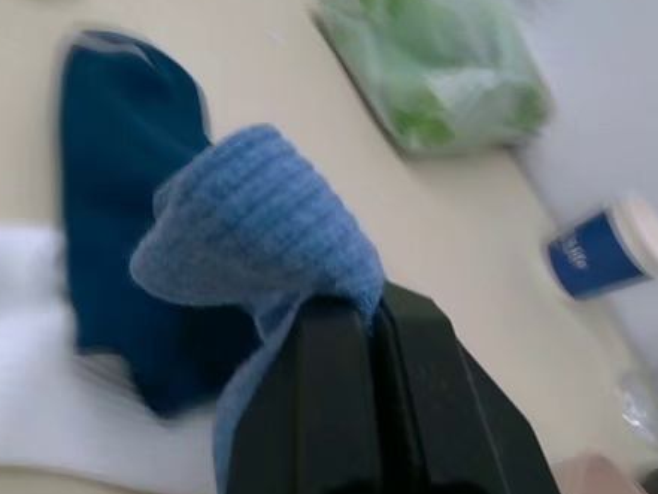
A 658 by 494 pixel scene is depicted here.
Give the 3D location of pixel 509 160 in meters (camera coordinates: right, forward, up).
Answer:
(0.184, 0.599, 0.088)

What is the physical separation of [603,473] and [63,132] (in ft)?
0.890

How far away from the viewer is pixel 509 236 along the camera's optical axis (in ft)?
1.687

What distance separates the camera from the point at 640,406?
50.8 centimetres

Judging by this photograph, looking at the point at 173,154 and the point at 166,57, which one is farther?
the point at 166,57

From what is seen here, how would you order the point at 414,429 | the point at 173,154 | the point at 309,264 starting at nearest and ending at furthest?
the point at 414,429
the point at 309,264
the point at 173,154

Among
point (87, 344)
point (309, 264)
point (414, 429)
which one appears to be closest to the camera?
point (414, 429)

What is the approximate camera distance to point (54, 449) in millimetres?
179

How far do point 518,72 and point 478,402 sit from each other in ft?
1.409

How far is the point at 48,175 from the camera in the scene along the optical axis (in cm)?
22.8

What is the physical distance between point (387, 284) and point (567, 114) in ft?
1.845

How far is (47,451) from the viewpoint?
0.583ft

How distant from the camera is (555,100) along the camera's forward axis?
1.928ft

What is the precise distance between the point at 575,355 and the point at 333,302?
0.473m

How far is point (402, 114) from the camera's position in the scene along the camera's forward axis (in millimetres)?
424

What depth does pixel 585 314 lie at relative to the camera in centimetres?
55.2

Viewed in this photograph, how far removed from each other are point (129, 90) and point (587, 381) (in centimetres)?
42.3

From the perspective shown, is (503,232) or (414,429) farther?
(503,232)

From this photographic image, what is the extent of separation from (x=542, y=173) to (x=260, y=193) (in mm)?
578

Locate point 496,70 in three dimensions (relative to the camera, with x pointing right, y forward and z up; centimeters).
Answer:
(12.2, 42.9, 12.9)

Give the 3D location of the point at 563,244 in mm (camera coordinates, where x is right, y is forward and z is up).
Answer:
(205, 517, 3)

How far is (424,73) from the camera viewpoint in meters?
0.426

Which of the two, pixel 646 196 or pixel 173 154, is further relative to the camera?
pixel 646 196
